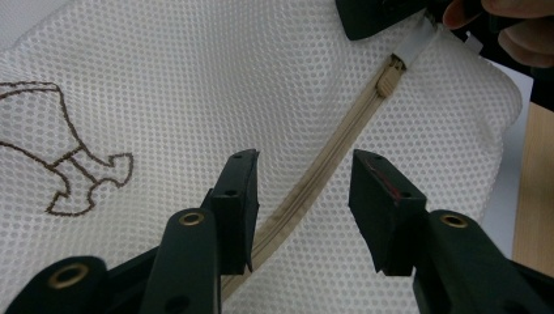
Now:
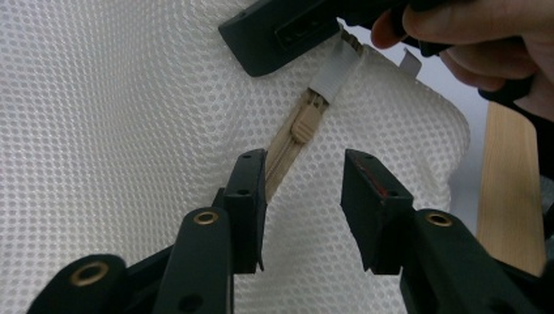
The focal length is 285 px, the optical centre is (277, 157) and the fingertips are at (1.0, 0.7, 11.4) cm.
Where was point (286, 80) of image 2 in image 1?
[378, 45]
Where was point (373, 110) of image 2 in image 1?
[443, 75]
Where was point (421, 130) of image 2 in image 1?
[482, 93]
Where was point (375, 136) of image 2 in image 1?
[443, 96]
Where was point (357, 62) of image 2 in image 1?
[433, 35]
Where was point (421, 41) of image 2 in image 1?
[494, 15]
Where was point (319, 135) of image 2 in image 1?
[397, 92]
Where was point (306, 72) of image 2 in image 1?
[394, 39]
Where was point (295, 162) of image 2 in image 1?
[377, 112]
